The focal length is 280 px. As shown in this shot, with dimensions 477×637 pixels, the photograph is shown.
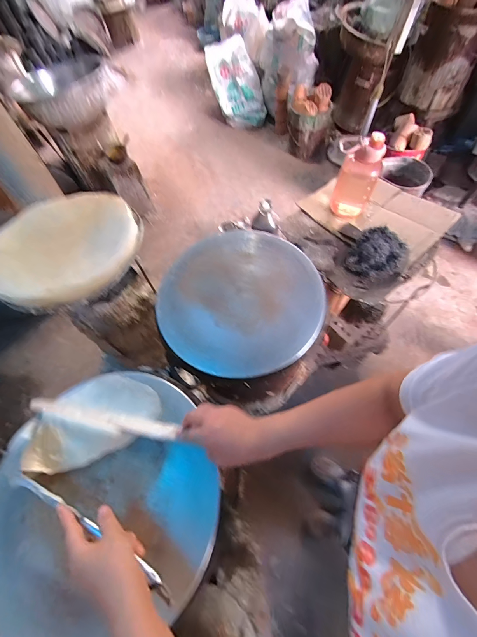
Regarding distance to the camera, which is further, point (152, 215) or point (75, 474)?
point (152, 215)

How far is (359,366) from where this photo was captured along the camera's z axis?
4.581 ft

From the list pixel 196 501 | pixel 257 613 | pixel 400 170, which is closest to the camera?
pixel 196 501

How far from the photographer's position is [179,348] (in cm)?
59.9

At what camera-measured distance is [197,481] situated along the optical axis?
0.46 m

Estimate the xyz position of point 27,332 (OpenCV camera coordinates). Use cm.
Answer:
(-115.1, 6.7, 156.4)

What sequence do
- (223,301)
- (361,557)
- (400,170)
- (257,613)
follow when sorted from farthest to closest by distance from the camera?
1. (400,170)
2. (257,613)
3. (223,301)
4. (361,557)

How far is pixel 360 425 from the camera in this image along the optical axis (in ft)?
1.27

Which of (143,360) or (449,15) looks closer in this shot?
(143,360)

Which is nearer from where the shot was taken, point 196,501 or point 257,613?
point 196,501

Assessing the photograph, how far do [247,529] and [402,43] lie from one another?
107.48 inches

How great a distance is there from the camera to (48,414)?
0.50m

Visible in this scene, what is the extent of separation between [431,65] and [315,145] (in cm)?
84.4

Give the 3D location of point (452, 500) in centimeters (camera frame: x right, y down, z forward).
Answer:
(16.2, 13.6, 22.2)

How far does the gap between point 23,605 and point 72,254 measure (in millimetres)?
625

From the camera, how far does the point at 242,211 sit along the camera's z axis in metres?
1.94

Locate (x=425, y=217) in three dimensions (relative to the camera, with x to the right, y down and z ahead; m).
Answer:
(0.575, -0.312, 0.841)

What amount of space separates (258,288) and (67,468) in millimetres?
476

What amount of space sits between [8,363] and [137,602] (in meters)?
1.62

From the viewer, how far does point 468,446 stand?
0.711ft

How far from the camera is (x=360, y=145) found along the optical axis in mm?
704

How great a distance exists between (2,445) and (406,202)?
1.96 metres

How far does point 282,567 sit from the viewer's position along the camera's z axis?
113.3cm
